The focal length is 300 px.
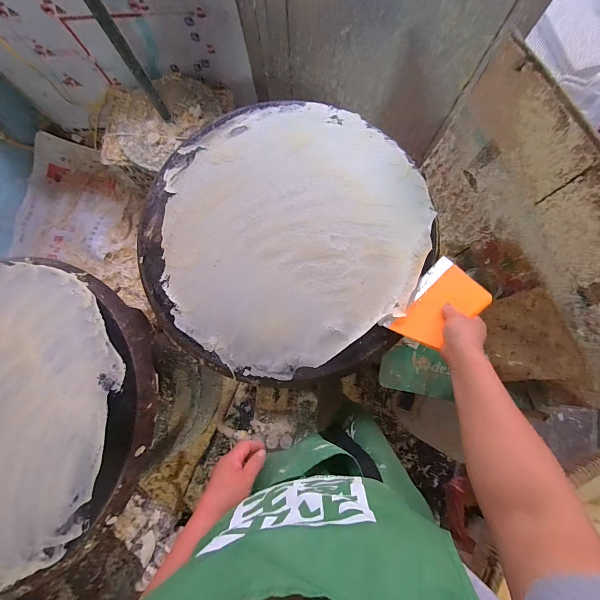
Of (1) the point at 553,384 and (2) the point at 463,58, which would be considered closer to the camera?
(1) the point at 553,384

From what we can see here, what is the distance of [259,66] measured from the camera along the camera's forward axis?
1193 mm

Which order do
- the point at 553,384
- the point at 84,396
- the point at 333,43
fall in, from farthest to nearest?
the point at 333,43 > the point at 553,384 > the point at 84,396

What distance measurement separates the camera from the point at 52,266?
0.68 meters

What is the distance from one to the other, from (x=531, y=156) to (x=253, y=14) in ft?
3.29

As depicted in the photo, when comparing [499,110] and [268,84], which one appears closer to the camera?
[499,110]

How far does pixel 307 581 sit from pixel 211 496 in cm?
29.6

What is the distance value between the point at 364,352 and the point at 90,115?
1.72 meters

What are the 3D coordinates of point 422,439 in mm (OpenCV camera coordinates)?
(504, 573, 1244)

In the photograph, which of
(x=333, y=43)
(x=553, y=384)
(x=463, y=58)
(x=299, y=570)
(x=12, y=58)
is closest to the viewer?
(x=299, y=570)

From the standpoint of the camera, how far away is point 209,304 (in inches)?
24.43

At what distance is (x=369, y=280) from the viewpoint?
0.62 meters

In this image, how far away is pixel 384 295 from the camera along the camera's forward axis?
61.0 cm

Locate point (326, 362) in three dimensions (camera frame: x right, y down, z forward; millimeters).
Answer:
(52, 123, 594)

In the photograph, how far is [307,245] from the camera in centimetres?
63.6

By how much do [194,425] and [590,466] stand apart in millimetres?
1034

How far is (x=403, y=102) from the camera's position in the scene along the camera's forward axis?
1.19 metres

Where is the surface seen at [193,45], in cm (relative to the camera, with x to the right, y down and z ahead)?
(-40.1, -95.6, 114.1)

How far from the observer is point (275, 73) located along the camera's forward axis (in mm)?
1207

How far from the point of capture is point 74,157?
1.56 meters

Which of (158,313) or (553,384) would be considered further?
(553,384)

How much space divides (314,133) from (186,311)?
1.621 feet

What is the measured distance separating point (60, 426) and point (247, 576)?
578mm
